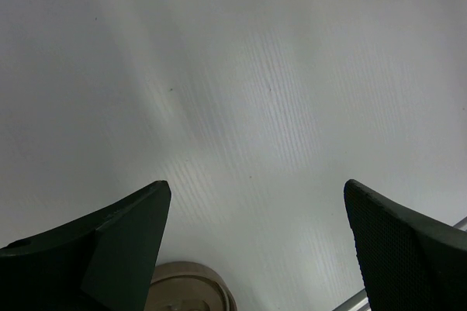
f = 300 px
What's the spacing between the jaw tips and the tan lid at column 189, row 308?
19 cm.

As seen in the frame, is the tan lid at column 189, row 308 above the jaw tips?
No.

